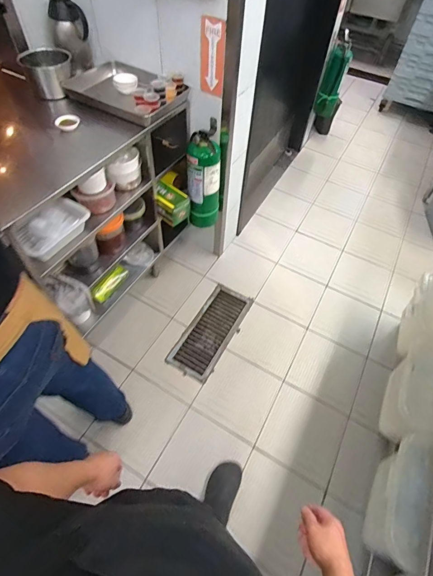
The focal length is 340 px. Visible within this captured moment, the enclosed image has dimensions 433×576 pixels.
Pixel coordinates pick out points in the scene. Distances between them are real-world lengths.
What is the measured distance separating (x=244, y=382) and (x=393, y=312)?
895mm

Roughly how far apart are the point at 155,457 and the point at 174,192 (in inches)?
43.55

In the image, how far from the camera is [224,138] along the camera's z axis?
134.0cm

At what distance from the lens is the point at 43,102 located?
1.258 m

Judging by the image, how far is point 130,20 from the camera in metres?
1.323

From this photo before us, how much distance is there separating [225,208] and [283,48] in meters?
1.070

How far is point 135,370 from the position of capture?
1574mm

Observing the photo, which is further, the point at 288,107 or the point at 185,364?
the point at 288,107

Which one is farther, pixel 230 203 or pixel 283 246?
pixel 283 246

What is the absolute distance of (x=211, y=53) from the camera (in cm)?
109.4

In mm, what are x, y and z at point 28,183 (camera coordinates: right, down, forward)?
(-678, -382, 1210)

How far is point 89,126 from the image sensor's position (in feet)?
3.720

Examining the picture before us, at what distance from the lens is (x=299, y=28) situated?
5.962 ft

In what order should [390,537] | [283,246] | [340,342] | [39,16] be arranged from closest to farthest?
[390,537]
[39,16]
[340,342]
[283,246]

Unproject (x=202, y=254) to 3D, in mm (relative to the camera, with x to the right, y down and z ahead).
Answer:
(-75, -197, 1929)

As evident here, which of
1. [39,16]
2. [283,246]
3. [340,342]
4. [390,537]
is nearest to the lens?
[390,537]

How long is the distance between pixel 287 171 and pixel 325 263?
869 mm

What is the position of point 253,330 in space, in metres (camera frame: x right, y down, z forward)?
(0.190, 0.210, 1.741)

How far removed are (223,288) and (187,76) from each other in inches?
41.56

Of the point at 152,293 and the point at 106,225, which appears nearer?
the point at 106,225

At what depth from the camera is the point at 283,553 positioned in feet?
4.124

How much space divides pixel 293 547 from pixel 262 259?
4.345ft

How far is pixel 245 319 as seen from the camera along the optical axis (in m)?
1.782
